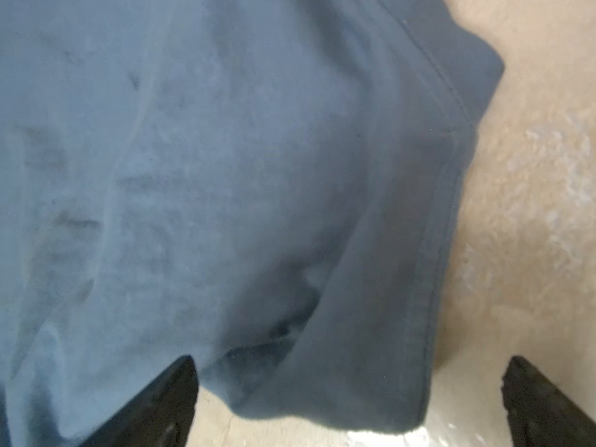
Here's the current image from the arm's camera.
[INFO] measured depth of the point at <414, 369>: 105 millimeters
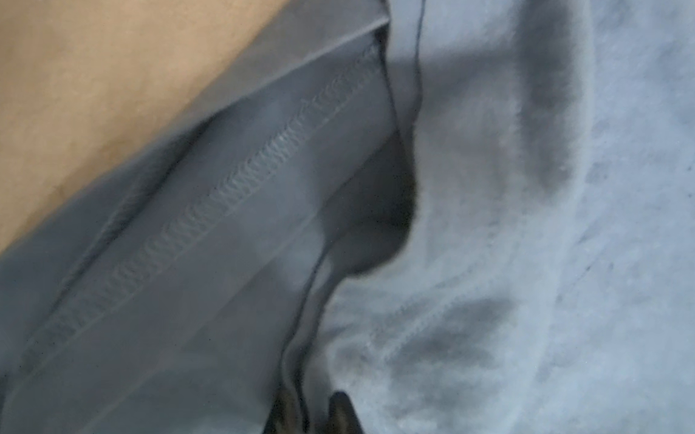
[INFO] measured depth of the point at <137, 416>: 92 millimeters
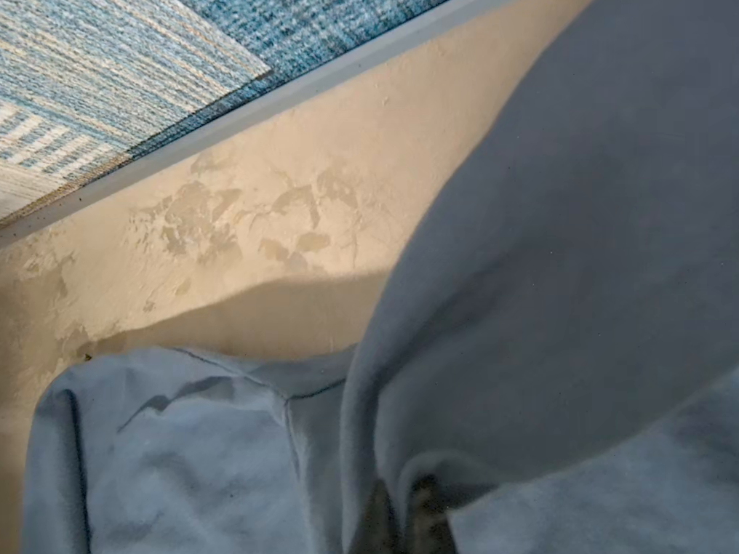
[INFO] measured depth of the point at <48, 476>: 297 millimeters
